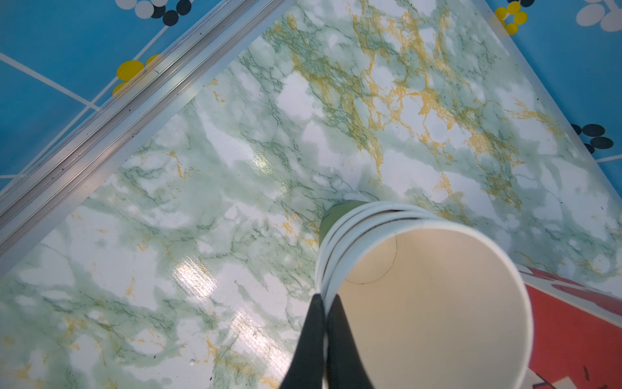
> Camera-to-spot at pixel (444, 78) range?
26.2cm
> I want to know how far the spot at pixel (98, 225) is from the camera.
21.3cm
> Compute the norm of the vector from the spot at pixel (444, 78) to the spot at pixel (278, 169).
22.0cm
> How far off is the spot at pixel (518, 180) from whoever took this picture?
27.8cm
